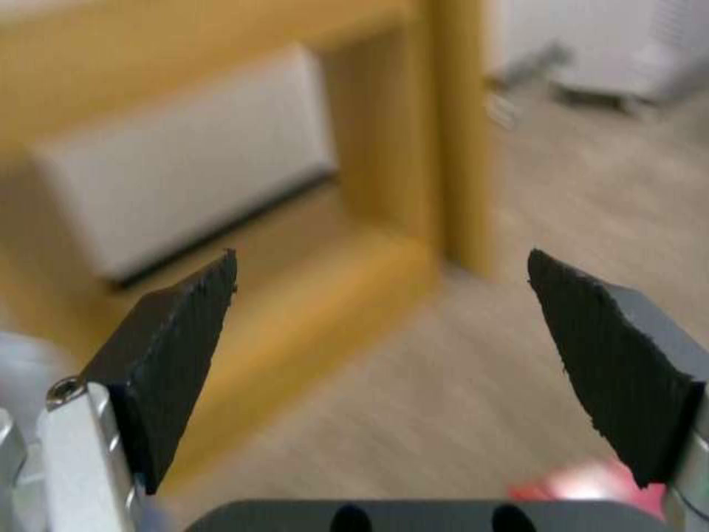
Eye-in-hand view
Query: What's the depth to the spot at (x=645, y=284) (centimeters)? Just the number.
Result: 67.1
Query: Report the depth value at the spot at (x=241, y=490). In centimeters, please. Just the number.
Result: 56.4
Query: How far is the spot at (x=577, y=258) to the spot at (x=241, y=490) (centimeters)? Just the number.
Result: 73.6
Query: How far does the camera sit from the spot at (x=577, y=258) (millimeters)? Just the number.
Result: 761
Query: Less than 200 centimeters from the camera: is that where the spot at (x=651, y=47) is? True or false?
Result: true
